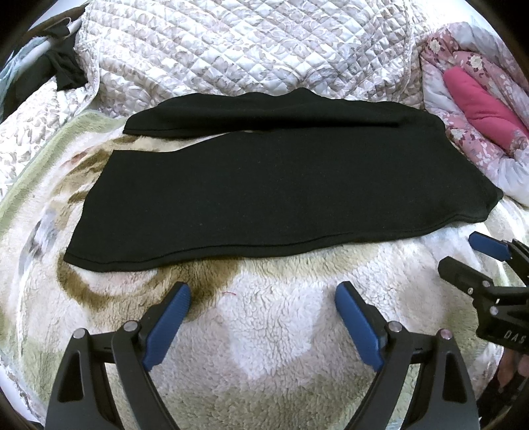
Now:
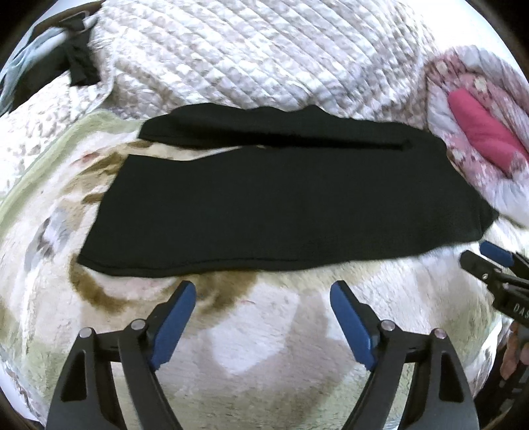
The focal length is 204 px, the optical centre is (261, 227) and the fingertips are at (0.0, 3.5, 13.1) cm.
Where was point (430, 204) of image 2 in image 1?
[432, 183]
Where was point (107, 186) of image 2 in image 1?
[93, 183]
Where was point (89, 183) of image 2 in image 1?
[76, 182]
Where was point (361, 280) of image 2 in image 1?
[355, 266]
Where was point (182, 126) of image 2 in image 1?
[169, 118]
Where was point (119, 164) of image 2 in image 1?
[105, 160]
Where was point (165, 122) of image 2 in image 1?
[151, 115]
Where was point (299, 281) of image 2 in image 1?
[286, 269]
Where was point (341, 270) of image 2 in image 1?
[333, 255]
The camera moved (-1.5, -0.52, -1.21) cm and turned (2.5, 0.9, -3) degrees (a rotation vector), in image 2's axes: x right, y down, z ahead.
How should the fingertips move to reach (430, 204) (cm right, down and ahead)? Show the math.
Match in image 1: (432, 183)
Lens distortion: too large to triangulate
Estimated depth ≈ 18.4 cm
Right of the camera ≈ 20.7 cm
Down from the camera ≈ -2.8 cm
From the fingertips = (right, down, depth) − fingertips = (20.7, -2.8, 18.4) − (0.0, 3.5, 13.1) = (20.7, -6.3, 5.3) cm
If I closed now, would that point be between the fingertips? no
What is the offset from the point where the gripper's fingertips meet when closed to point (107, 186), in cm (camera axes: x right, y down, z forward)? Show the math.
Match in image 1: (93, 183)
Lens distortion: too large to triangulate
Estimated depth ≈ 18.0 cm
Right of the camera ≈ -17.7 cm
Down from the camera ≈ -4.7 cm
From the fingertips = (right, down, depth) − fingertips = (-17.7, -4.7, 18.0) − (0.0, 3.5, 13.1) = (-17.7, -8.2, 4.9) cm
If I closed now, would that point be between the fingertips? no
